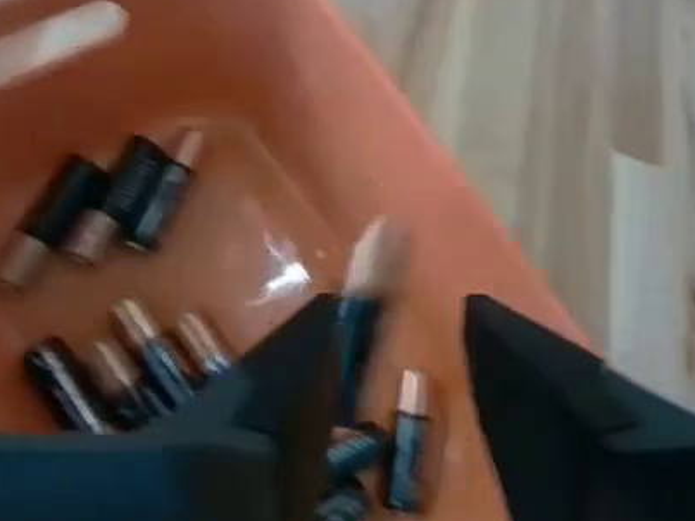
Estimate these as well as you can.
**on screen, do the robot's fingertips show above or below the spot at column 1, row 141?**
Below

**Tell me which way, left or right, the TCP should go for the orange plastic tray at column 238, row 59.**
Left

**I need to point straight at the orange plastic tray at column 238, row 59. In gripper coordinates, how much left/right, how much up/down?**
Left: 5.4 centimeters and up: 4.3 centimeters

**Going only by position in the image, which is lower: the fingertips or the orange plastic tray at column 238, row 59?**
The fingertips

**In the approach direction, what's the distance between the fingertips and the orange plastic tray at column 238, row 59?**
11.5 centimeters

